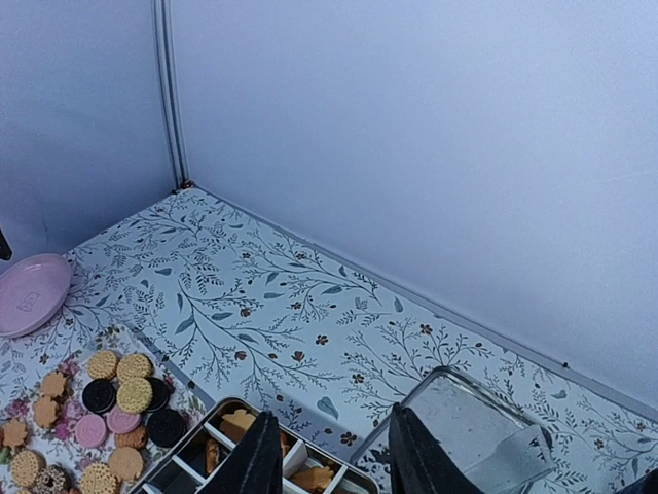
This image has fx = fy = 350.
Tell me the distance from the viewpoint to point x=431, y=355. Reply in plain English.
From the look of it, point x=431, y=355 is 433 millimetres from the camera.
Point x=258, y=330 vs point x=109, y=198: is the first one nearer the camera? Reply YES or NO.
YES.
Which is further into the scene, point x=93, y=209 or point x=209, y=360? Reply in plain English.
Of point x=93, y=209 and point x=209, y=360, the camera is farther from point x=93, y=209.
I'd like the distance from the camera to point x=125, y=351. Reply in plain English.
The camera sees point x=125, y=351 at a depth of 404 millimetres.
